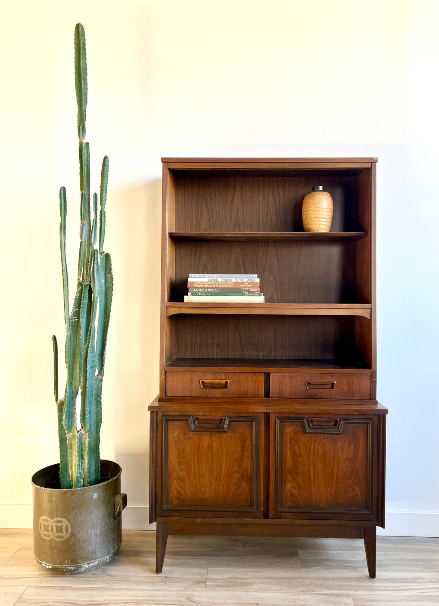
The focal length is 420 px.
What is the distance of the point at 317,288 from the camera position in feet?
7.02

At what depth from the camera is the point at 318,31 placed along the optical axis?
2.16m

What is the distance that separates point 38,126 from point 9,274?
790mm

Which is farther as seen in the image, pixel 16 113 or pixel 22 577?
pixel 16 113

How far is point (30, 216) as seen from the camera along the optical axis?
221 centimetres

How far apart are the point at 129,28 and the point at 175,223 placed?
3.43 ft

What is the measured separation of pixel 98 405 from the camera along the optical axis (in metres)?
1.88

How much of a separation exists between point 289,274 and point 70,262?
114 cm

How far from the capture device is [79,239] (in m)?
2.22

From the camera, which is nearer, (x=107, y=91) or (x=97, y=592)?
(x=97, y=592)

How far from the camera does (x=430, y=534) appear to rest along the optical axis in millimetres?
2121

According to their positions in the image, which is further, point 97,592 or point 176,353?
point 176,353

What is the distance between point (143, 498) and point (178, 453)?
0.59 metres

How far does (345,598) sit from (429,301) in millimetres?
1391

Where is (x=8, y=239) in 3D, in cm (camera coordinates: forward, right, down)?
(221, -111, -33)

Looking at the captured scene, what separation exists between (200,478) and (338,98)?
1.96 metres

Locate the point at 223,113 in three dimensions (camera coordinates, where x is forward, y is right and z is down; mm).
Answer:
(2182, 21, -982)

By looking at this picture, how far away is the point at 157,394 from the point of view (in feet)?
7.29

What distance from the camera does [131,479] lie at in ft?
7.25

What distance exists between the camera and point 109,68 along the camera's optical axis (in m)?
2.20

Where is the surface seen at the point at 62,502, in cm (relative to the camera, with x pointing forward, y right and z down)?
(175, -65, 83)
